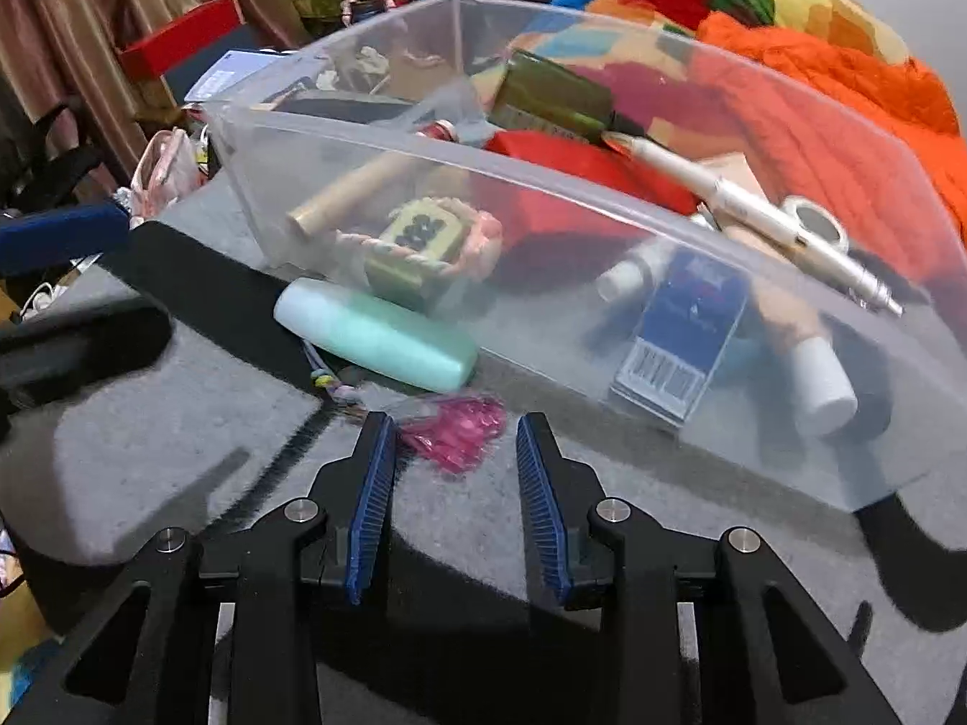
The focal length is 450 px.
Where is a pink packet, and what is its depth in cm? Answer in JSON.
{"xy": [457, 431], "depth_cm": 12.5}
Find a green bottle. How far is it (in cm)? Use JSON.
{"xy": [554, 100], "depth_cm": 17.8}
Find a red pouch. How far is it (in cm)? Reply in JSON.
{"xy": [578, 160], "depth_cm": 16.2}
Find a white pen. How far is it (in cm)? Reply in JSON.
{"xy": [748, 208], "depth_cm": 13.5}
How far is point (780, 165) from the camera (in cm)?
16.6
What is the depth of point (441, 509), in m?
0.114
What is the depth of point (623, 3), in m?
0.533
